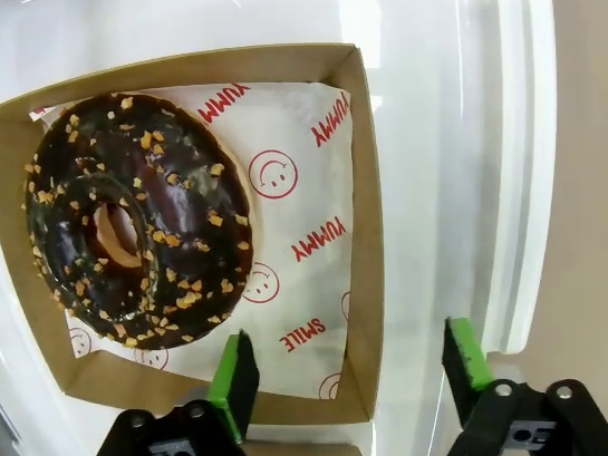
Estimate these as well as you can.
For this image, determine the depth of the nut-flecked chocolate donut at x=135, y=223.
A: 251 mm B: 118 mm C: 535 mm D: 55 mm
B: 118 mm
Depth to the spot at pixel x=604, y=17, please.
A: 116 mm B: 337 mm C: 68 mm D: 197 mm
A: 116 mm
How far does the camera sit from the cardboard box at x=370, y=204?
A: 73 mm B: 44 mm C: 121 mm
C: 121 mm
Between the spot at pixel x=96, y=390 and the spot at pixel x=31, y=242, which is at greater depth?
A: the spot at pixel x=96, y=390 B: the spot at pixel x=31, y=242
A: the spot at pixel x=96, y=390
At what distance from the camera does the spot at pixel x=180, y=96 appear?
A: 129 mm B: 186 mm C: 267 mm
A: 129 mm
Determine whether the spot at pixel x=473, y=450 is located at a distance greater than 40 mm from the camera.
A: Yes B: No
A: Yes
how far is it the nut-flecked chocolate donut at x=135, y=223 to the cardboard box at x=370, y=204
A: 23 mm B: 40 mm C: 73 mm
C: 73 mm
What distance separates the spot at pixel x=349, y=259 from the camera?
A: 149 mm B: 298 mm
A: 149 mm
